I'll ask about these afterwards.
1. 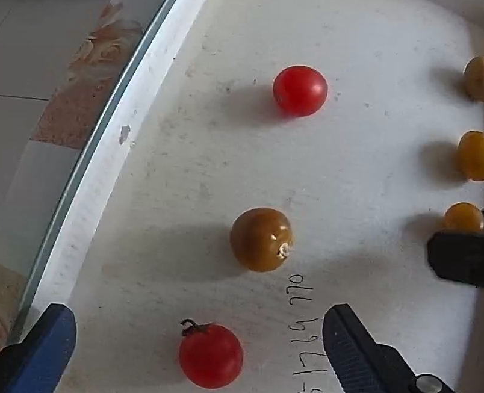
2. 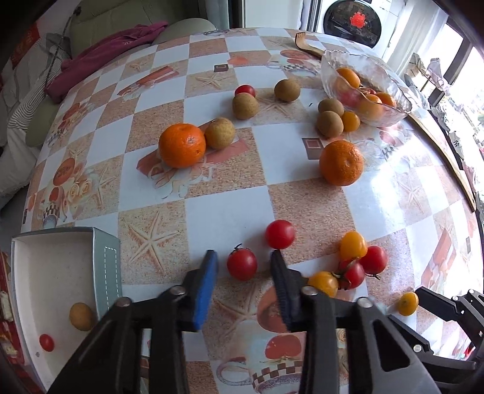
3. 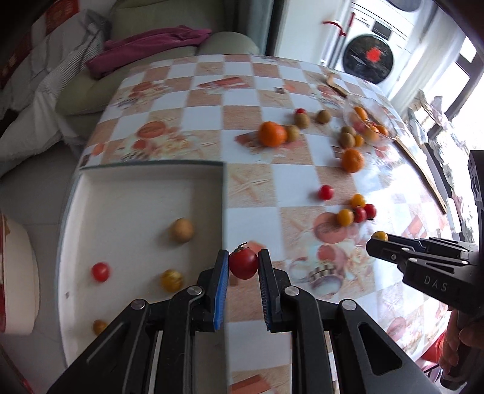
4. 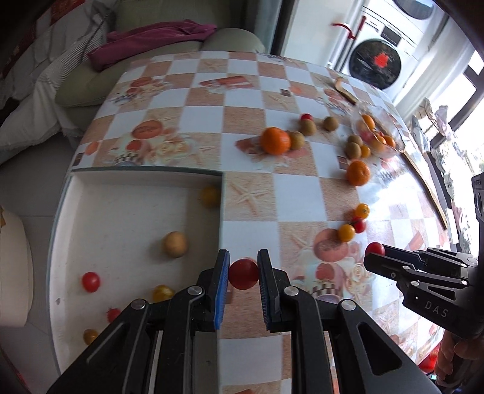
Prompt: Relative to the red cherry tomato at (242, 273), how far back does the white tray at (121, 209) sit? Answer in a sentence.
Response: The additional distance from the camera to the white tray at (121, 209), beyond the red cherry tomato at (242, 273), is 7.1 centimeters.

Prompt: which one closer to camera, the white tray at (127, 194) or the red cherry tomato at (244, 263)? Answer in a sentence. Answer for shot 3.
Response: Comparing the white tray at (127, 194) with the red cherry tomato at (244, 263), the nearer to the camera is the red cherry tomato.

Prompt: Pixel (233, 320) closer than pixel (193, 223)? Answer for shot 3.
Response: yes

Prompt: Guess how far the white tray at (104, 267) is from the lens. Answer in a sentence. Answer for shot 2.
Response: The scene depth at the white tray at (104, 267) is 10.0 centimeters.

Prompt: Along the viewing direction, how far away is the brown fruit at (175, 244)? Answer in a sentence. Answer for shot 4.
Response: In camera coordinates, the brown fruit at (175, 244) has a depth of 15.9 centimeters.

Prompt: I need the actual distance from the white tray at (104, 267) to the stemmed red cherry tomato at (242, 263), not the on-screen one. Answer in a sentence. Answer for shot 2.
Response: The stemmed red cherry tomato at (242, 263) lies at a distance from the white tray at (104, 267) of about 9.8 centimeters.

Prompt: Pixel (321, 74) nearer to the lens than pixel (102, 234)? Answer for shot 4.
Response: no

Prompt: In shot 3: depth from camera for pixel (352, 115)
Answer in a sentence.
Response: The distance from the camera to pixel (352, 115) is 26.4 centimeters.

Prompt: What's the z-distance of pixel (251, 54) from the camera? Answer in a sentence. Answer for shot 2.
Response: Measured from the camera, pixel (251, 54) is 22.1 centimeters away.

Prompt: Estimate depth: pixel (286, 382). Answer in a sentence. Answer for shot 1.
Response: The depth of pixel (286, 382) is 12.5 centimeters.

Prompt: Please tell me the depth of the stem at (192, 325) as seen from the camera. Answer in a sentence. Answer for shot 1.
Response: Seen from the camera, the stem at (192, 325) lies at a depth of 12.3 centimeters.

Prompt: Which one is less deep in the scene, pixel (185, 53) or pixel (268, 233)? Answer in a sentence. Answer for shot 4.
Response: In the comparison between pixel (185, 53) and pixel (268, 233), the closer to the camera is pixel (268, 233).

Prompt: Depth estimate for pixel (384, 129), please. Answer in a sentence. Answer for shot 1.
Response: The depth of pixel (384, 129) is 16.1 centimeters.

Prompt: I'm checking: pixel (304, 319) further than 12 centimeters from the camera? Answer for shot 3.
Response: no

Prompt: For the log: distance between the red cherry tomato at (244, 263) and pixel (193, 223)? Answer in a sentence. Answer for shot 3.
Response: distance from the red cherry tomato at (244, 263) to pixel (193, 223) is roughly 10.6 centimeters

